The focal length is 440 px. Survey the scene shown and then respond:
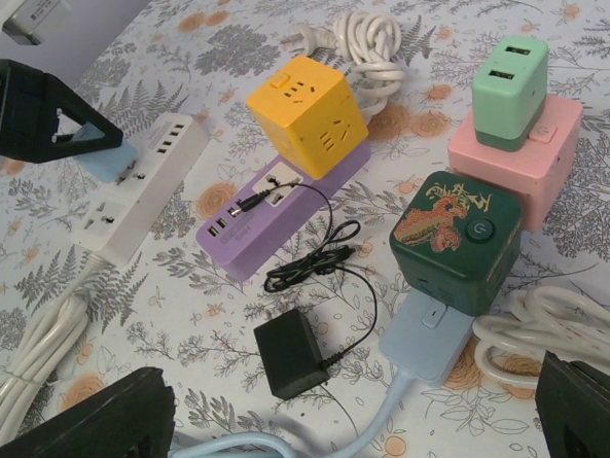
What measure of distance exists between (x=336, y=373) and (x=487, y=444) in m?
0.104

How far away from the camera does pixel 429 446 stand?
254 mm

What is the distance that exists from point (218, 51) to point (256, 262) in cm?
32.0

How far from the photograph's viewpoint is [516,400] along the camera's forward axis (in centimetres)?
24.6

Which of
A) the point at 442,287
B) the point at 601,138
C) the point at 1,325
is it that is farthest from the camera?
the point at 1,325

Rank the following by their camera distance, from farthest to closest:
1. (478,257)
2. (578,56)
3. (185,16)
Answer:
(185,16) > (578,56) > (478,257)

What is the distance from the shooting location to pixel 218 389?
12.82 inches

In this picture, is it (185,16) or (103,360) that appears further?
(185,16)

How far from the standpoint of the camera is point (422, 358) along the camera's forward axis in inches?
10.05

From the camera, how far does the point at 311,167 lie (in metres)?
0.334

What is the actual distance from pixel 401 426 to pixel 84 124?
0.353m

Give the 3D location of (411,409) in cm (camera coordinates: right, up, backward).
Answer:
(6.7, -11.2, -26.8)

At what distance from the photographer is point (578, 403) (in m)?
0.079

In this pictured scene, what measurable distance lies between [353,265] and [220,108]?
0.852 feet

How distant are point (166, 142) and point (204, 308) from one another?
0.178 meters

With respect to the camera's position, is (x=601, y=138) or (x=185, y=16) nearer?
(x=601, y=138)

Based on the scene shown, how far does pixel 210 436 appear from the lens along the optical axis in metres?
0.310

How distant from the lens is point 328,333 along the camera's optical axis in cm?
31.5

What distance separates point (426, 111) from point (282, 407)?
10.67 inches

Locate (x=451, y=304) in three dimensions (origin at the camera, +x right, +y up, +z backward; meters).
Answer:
(0.087, -0.045, -0.254)

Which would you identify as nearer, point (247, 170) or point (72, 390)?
point (72, 390)

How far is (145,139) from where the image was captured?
1.516ft

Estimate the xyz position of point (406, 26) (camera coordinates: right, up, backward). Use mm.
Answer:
(107, 213, -456)
